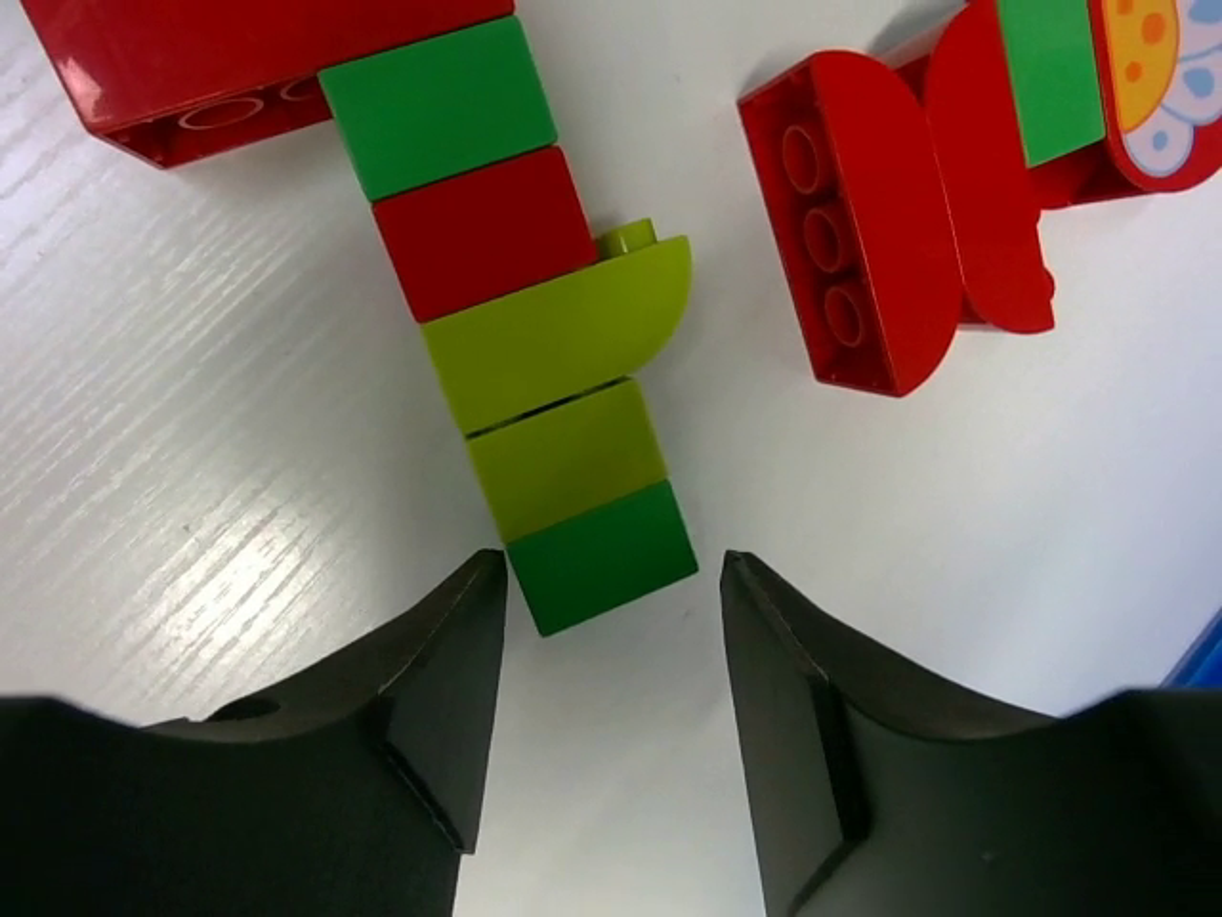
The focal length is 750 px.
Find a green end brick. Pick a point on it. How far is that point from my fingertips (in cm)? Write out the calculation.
Where the fingertips would meet: at (610, 577), depth ≈ 14.9 cm
Green end brick: at (434, 109), depth ≈ 11.5 cm
Ahead = object depth − fingertip depth = 11.5 − 14.9 = -3.4 cm
Right of the fingertips ≈ -2.7 cm
Down from the fingertips ≈ -7.7 cm
Total distance = √(ahead² + right² + down²) = √((-3.4)² + (-2.7)² + (-7.7)²) = 8.8 cm
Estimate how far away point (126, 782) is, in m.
0.040
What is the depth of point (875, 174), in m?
0.133
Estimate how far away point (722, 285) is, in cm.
16.2
